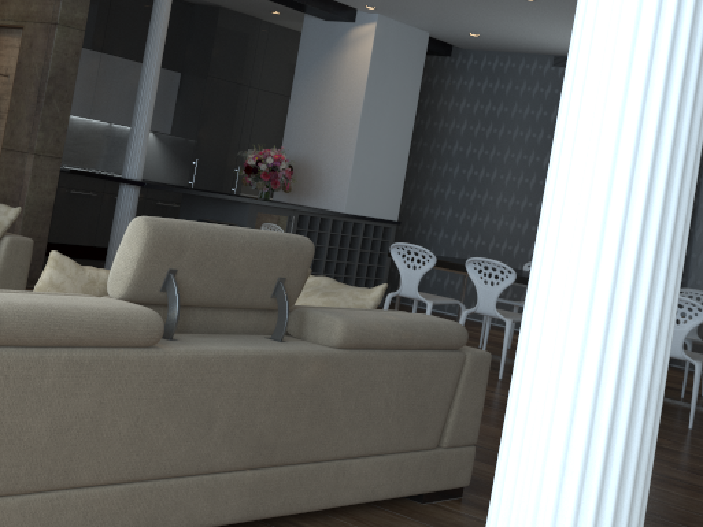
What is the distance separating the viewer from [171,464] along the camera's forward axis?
3.56 meters

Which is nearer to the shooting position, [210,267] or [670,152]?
[670,152]

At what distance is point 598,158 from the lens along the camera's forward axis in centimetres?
136

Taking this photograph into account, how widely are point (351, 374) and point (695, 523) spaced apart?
1.88 m

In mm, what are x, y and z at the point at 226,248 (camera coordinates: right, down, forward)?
(-390, -49, 3824)

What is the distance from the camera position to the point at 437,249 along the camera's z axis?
13776mm

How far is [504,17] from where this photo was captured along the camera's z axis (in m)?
11.1

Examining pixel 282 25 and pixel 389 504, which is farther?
pixel 282 25

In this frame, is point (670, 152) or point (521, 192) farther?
point (521, 192)

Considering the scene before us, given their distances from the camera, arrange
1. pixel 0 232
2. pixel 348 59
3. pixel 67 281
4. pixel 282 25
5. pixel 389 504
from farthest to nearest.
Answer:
1. pixel 282 25
2. pixel 348 59
3. pixel 0 232
4. pixel 389 504
5. pixel 67 281

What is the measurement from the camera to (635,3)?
1.35 meters

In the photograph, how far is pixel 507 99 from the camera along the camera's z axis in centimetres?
1332

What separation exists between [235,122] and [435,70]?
240 centimetres

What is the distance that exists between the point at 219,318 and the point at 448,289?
9.78 metres

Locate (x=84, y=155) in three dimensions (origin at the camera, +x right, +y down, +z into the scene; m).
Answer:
(-2.95, -1.20, 13.46)

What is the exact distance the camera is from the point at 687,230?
1.40 meters

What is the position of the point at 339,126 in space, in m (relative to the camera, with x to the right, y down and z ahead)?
(-0.13, -1.41, 12.42)

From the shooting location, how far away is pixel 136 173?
1061 cm

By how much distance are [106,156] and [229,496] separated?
10.4 metres

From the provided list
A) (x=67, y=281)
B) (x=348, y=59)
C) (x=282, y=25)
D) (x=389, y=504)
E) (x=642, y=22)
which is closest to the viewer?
(x=642, y=22)

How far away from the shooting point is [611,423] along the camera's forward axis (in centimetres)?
136

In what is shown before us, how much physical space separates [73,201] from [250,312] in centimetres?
876

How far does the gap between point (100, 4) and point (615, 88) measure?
12.1m
